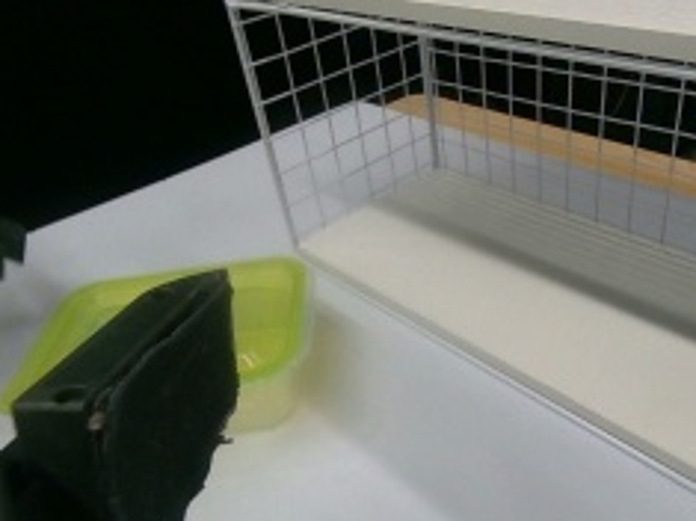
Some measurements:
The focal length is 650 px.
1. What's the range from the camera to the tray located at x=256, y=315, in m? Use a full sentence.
The estimated depth of the tray located at x=256, y=315 from the camera is 0.411 m.
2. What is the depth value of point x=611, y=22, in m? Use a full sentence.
Point x=611, y=22 sits 0.210 m from the camera.
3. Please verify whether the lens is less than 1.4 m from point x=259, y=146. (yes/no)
yes
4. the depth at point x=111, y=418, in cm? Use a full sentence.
Seen from the camera, point x=111, y=418 lies at a depth of 6.6 cm.
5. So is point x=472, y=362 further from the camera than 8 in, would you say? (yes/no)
yes
